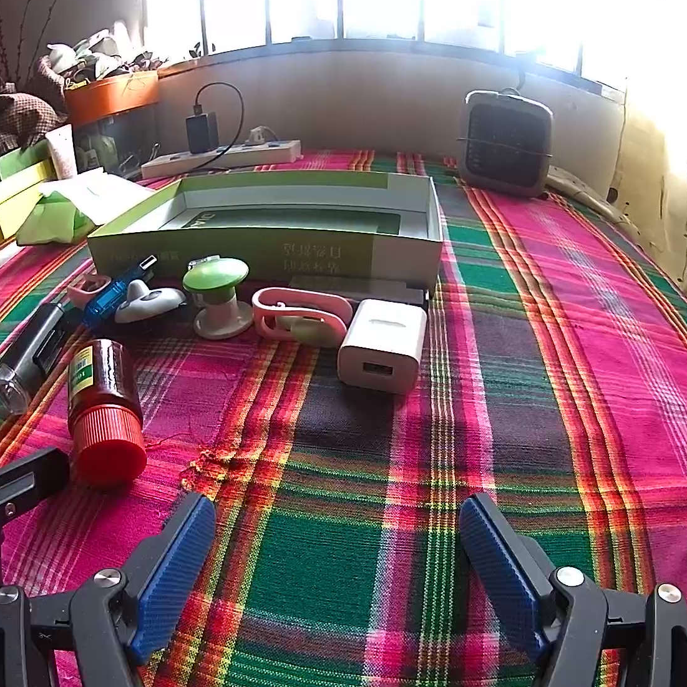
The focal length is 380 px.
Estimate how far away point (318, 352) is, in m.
0.18
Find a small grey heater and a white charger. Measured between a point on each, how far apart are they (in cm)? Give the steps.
Small grey heater: at (505, 143), depth: about 35.4 cm
White charger: at (384, 346), depth: about 15.1 cm
Difference across the image: about 34.4 cm
Depth difference = 35.4 - 15.1 = 20.3 cm
Total distance = sqrt(difference across the image^2 + depth difference^2) = sqrt(34.4^2 + 20.3^2) = 39.9 cm
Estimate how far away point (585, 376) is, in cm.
16.8
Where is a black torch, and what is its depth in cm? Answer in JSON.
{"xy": [31, 355], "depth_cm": 15.5}
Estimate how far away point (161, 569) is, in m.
0.07
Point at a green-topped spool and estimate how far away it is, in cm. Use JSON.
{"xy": [218, 296], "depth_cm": 17.8}
